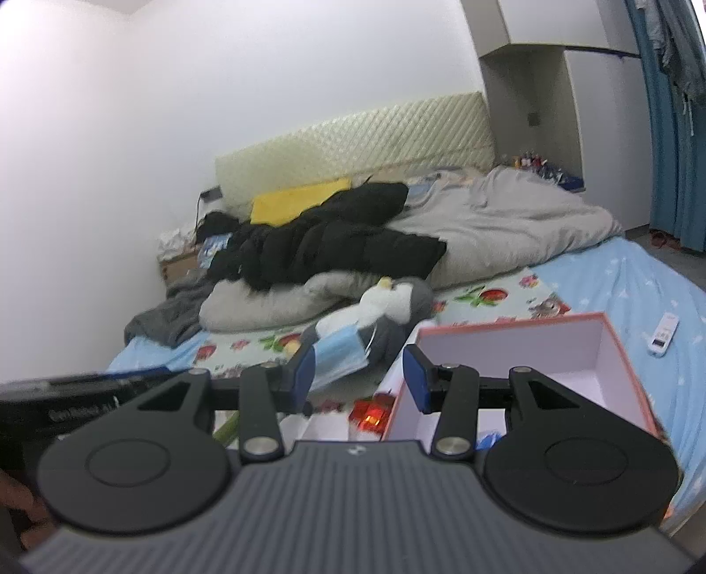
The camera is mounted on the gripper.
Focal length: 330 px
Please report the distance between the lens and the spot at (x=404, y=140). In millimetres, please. About 1903 millimetres from the camera.
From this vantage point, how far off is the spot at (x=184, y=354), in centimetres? Maybe 81.9 centimetres.
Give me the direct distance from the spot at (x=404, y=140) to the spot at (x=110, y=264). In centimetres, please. The distance is about 188.7 centimetres.
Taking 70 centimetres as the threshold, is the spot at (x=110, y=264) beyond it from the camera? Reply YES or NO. YES
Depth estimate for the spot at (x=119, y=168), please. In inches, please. The camera is 60.1 inches from the spot at (x=119, y=168).
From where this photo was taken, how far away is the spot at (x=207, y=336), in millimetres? The spot at (x=207, y=336) sits about 893 millimetres away.
